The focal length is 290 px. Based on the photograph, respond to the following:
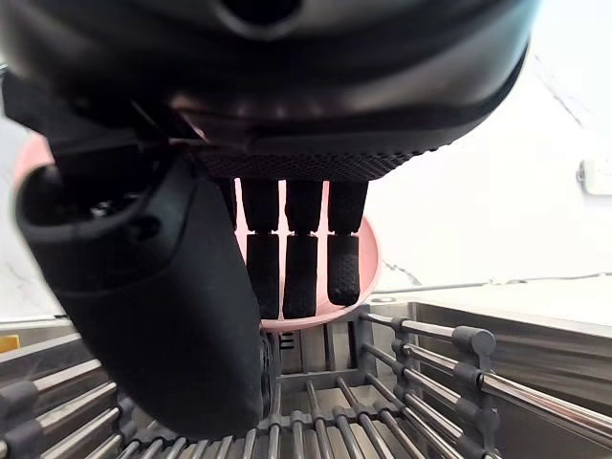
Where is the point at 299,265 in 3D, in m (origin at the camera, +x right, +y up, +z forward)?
(-0.003, -0.012, 0.138)

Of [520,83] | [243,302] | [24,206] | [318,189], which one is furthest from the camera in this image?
[520,83]

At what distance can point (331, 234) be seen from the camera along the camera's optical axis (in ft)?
0.484

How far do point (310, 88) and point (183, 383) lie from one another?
0.060m

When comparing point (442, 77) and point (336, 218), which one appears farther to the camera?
point (336, 218)

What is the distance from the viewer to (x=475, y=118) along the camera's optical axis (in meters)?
0.061

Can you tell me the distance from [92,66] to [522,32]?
68 mm

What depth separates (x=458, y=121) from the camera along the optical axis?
0.198ft

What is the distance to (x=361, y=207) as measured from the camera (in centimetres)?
13.6

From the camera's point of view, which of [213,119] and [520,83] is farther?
[520,83]

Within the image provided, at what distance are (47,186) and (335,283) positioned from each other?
112mm

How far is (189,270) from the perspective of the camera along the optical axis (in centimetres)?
5.0

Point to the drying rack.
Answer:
[382, 402]

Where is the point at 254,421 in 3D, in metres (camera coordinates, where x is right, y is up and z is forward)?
(-0.012, -0.044, 0.071)

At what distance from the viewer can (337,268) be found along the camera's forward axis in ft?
0.463

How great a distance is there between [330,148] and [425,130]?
20mm

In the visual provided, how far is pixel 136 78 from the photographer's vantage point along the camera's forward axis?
0.043m

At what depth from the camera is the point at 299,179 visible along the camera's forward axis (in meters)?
0.098
